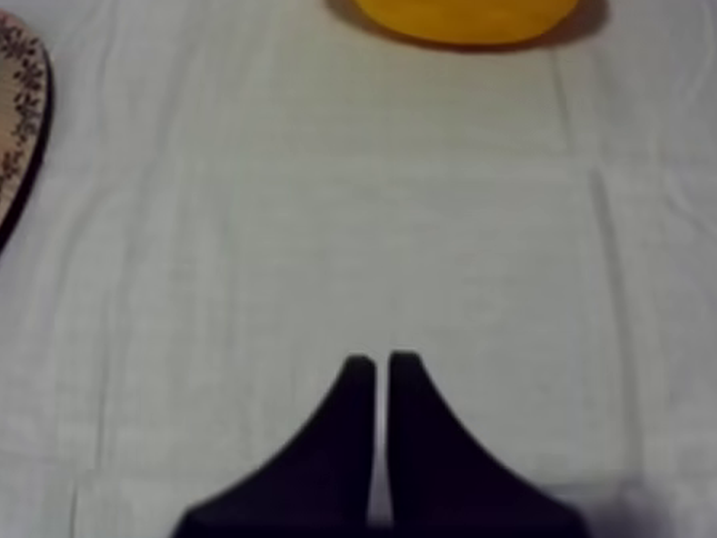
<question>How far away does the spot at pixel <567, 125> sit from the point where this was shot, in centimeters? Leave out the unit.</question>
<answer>32.1</answer>
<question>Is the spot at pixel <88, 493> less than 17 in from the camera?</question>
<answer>yes</answer>
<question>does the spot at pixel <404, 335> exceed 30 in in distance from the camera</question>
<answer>no</answer>
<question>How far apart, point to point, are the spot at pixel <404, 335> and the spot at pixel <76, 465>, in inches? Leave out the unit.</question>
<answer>6.4</answer>
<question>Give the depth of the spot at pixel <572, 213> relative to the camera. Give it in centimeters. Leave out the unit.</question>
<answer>29.7</answer>
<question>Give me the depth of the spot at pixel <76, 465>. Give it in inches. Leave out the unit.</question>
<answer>10.0</answer>
